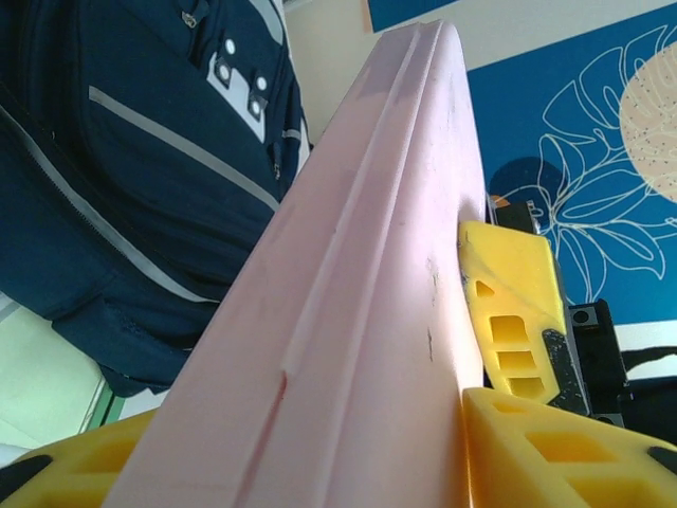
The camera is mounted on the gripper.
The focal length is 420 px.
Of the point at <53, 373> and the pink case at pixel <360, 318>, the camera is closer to the pink case at pixel <360, 318>.
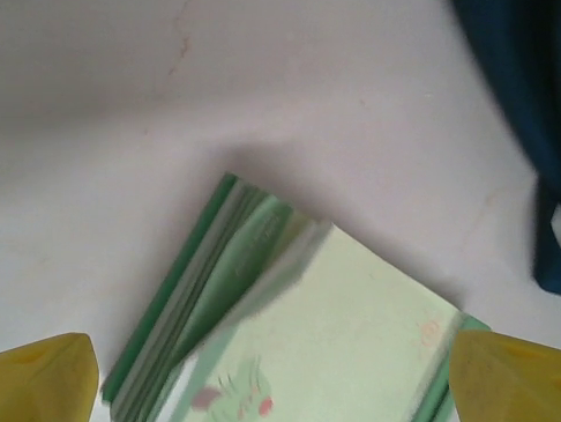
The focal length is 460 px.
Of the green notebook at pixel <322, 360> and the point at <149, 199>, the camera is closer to the point at <149, 199>.
